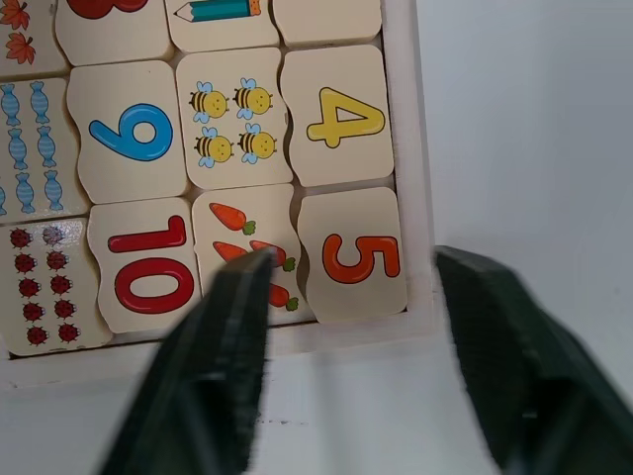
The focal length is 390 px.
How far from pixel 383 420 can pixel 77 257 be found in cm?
10.3

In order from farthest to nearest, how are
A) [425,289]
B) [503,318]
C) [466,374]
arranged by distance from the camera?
[425,289] → [466,374] → [503,318]

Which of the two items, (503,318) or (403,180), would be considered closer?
(503,318)

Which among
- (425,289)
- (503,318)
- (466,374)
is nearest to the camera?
(503,318)

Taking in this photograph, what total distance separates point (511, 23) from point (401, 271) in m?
0.08

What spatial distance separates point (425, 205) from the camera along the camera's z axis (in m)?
0.11

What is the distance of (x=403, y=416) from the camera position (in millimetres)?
118

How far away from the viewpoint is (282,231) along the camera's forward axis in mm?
105

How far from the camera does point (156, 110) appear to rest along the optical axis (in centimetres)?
9.9

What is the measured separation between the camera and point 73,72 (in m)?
0.10

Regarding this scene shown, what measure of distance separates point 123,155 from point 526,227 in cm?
11.8

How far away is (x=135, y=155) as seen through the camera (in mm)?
101

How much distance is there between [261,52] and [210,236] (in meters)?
0.05

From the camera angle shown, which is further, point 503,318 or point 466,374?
point 466,374

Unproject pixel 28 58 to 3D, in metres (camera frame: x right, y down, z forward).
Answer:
(-0.073, -0.044, 0.097)

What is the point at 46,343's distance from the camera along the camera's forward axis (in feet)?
0.35

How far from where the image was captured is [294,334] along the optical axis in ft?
0.37

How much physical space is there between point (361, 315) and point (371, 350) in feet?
0.04

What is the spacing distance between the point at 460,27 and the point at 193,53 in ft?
0.24

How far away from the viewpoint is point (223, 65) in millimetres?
99

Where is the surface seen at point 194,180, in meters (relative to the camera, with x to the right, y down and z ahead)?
(-0.031, -0.013, 0.102)

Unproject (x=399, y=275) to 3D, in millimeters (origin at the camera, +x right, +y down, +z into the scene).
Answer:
(26, 13, 110)
